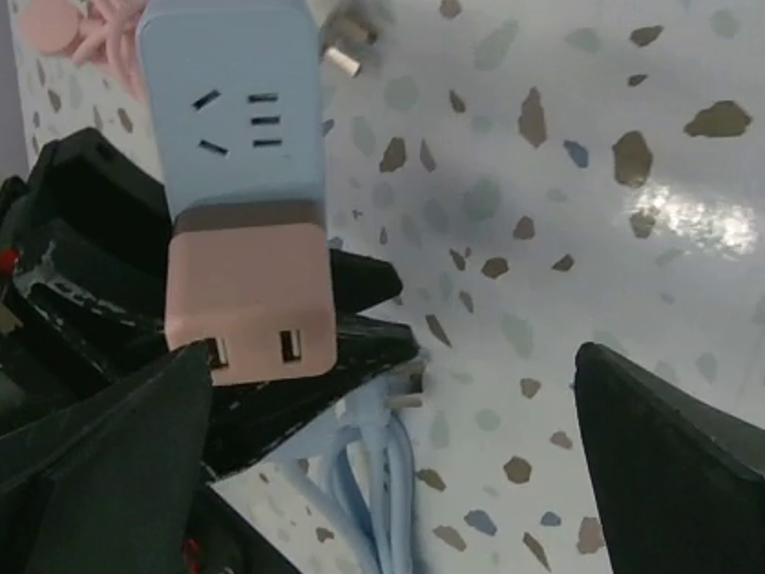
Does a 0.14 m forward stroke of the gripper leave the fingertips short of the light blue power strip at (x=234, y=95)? no
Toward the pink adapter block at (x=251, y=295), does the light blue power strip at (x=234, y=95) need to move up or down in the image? down
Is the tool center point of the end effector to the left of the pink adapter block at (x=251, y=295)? no
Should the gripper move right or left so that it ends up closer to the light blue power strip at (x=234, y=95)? left
